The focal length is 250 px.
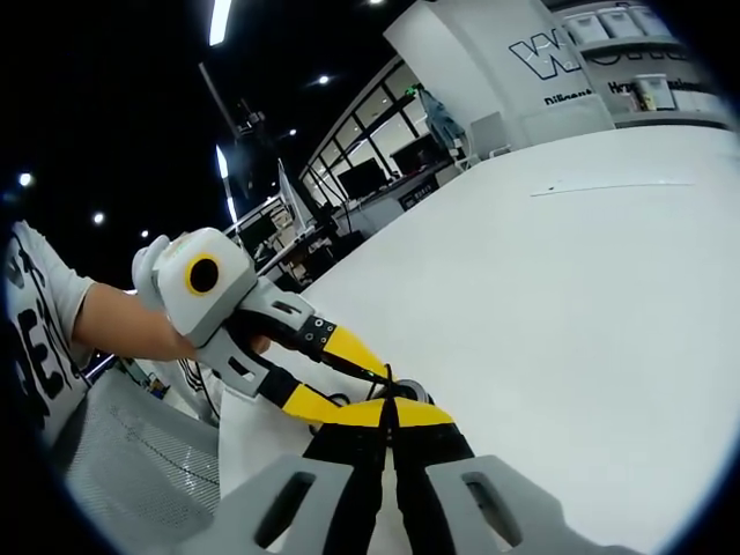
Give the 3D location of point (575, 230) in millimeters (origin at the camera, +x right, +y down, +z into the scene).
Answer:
(202, -57, 193)

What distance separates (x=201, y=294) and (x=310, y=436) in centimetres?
13.8

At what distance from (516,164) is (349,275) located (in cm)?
55.9

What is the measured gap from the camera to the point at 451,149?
2.053 metres

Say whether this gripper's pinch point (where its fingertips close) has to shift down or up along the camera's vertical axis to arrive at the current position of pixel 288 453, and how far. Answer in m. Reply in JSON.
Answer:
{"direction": "down", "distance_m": 0.079}

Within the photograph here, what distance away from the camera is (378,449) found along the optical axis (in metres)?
0.069

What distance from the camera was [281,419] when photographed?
0.678 ft

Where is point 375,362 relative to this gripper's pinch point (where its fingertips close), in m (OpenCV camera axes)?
(-0.008, -0.014, 0.021)

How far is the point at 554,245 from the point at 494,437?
190 millimetres

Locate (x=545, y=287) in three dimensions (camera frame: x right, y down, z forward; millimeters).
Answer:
(131, 2, 165)

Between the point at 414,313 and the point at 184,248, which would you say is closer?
the point at 184,248

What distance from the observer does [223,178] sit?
295.8cm

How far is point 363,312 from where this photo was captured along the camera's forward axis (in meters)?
0.313

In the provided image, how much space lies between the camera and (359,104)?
332.8cm

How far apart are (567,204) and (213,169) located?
4.141 meters

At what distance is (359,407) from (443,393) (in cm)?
7.4

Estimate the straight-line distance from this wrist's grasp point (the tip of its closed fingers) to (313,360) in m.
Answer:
0.064

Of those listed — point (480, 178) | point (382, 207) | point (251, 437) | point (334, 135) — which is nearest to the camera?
point (251, 437)

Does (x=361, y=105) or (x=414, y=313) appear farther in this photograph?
(x=361, y=105)

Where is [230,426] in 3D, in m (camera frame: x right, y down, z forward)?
(-0.196, 0.184, 0.237)

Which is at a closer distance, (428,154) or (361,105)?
(428,154)

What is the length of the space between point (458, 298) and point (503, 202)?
252mm

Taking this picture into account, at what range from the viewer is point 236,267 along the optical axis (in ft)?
0.513

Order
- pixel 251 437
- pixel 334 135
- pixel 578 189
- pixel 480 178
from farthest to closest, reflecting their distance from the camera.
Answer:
pixel 334 135 → pixel 480 178 → pixel 578 189 → pixel 251 437

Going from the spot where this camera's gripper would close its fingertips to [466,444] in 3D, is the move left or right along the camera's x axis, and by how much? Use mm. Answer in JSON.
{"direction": "right", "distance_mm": 24}

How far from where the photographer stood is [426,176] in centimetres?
206.7

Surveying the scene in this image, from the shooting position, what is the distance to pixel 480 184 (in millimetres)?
570
